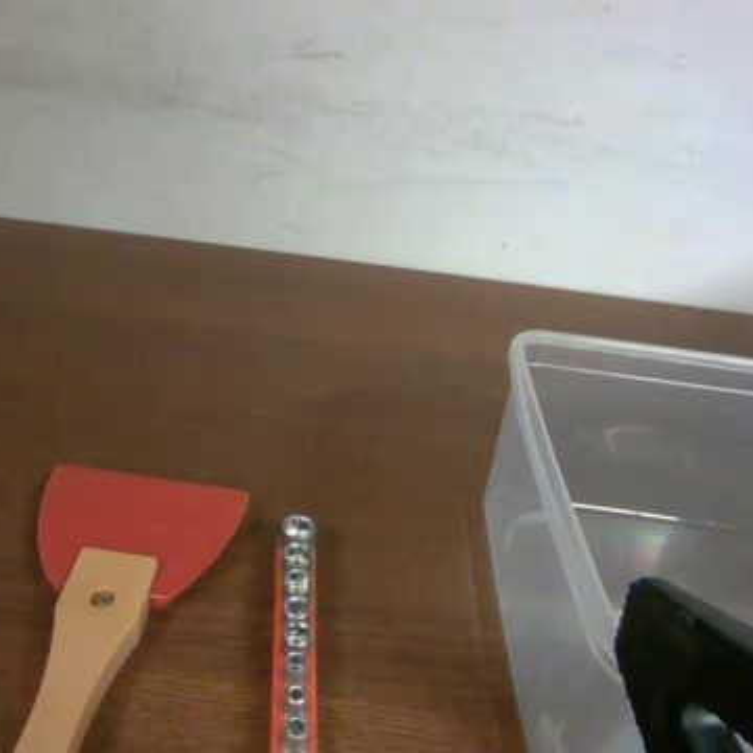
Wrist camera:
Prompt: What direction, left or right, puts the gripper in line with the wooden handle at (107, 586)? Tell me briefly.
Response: The wooden handle at (107, 586) lies to the gripper's left.

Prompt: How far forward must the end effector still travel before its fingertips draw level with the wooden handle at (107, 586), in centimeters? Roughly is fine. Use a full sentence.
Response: Counting only the direction the gripper points, the wooden handle at (107, 586) is ahead of the jaw tips by 14 centimeters.

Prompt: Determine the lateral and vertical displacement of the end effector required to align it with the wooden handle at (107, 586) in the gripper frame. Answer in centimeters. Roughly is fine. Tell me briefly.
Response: Move the gripper 8 centimeters left and 13 centimeters down.

